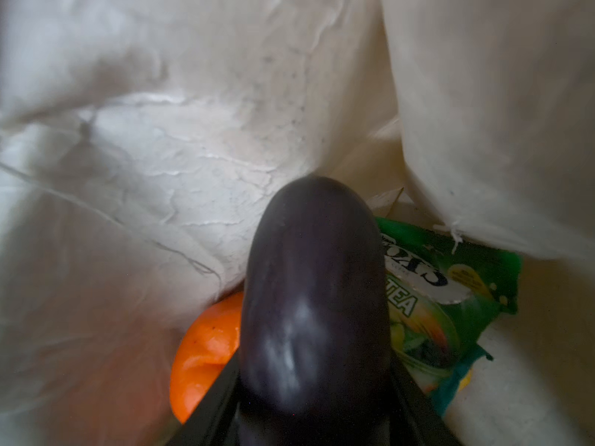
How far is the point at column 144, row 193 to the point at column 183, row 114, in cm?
3.0 centimetres
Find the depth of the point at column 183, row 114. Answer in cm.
6.6 centimetres
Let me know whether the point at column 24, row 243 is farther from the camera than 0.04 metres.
yes
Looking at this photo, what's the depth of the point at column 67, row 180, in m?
0.070 metres
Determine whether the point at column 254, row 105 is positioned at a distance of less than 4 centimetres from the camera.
no
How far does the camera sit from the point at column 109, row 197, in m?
0.079 metres
